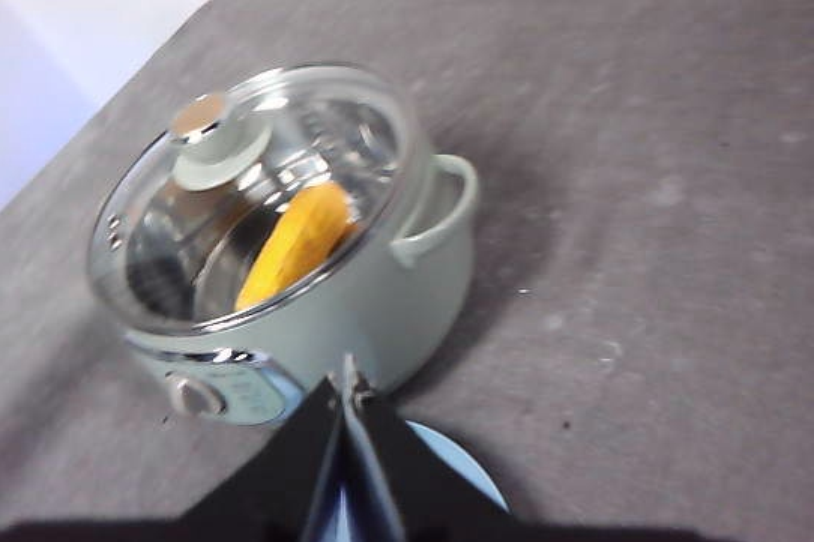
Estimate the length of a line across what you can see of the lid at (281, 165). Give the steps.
Actual size ≈ 22.7 cm
Edges: (126, 321), (372, 75)
Size in the image = √((372 - 126)² + (321 - 75)²) = 348 px
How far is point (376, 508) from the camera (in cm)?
9.1
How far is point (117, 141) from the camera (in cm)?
85.7
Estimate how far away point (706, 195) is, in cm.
44.7
